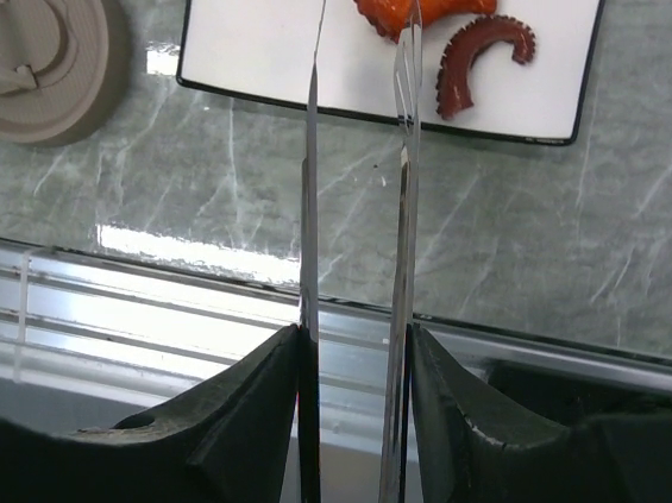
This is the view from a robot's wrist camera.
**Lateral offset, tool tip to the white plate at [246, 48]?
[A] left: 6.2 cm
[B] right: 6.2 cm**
[A] left: 6.2 cm

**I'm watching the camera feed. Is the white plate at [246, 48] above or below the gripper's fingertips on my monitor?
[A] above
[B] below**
[A] above

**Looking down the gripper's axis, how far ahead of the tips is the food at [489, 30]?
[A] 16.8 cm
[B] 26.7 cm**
[A] 16.8 cm

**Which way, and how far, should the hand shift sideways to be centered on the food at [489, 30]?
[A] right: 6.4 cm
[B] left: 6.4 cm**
[A] right: 6.4 cm

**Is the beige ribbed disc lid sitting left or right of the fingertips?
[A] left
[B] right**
[A] left

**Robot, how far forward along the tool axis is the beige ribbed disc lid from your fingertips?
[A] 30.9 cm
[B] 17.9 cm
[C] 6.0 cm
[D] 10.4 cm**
[B] 17.9 cm

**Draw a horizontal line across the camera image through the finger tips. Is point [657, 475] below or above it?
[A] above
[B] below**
[B] below

